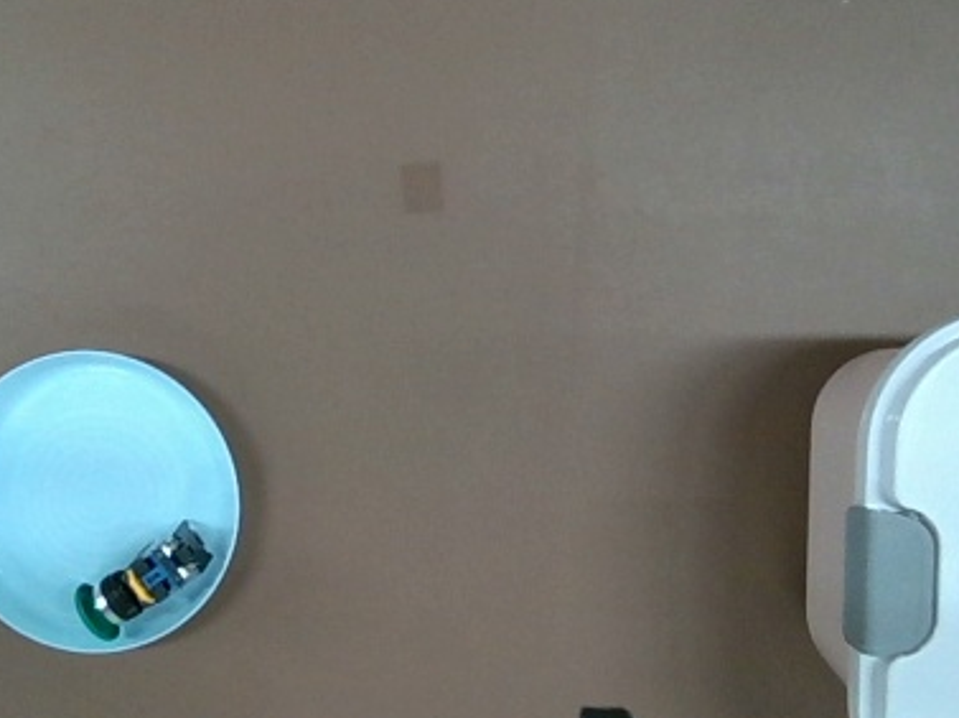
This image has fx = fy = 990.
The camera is 59.4 centimetres above the table.
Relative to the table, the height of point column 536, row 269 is 0.0 centimetres.
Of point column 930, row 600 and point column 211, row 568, point column 211, row 568 is lower.
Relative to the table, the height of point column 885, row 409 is 14.7 centimetres.
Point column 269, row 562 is 0.0 centimetres above the table.
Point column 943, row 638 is 15.5 centimetres above the table.
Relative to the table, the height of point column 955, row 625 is 15.5 centimetres.
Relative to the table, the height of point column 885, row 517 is 15.5 centimetres.
